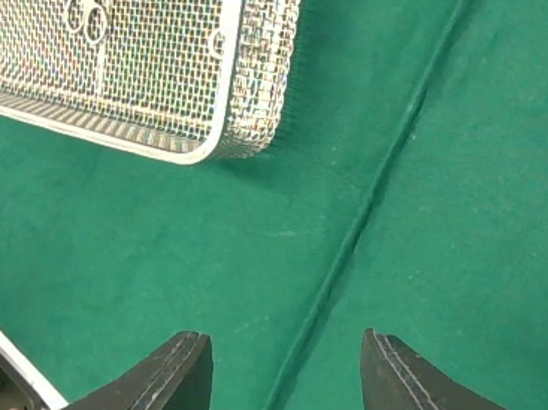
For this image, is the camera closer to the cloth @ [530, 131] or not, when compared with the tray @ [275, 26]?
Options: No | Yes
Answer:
Yes
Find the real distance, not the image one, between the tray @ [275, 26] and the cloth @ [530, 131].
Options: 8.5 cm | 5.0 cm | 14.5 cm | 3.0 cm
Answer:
14.5 cm
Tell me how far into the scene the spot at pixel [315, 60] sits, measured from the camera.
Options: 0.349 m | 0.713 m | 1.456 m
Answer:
0.349 m
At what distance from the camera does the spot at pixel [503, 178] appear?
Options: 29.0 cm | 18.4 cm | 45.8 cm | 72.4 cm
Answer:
29.0 cm
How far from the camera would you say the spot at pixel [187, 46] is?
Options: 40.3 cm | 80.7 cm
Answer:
40.3 cm
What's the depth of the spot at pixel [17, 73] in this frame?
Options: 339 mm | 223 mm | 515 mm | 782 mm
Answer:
515 mm
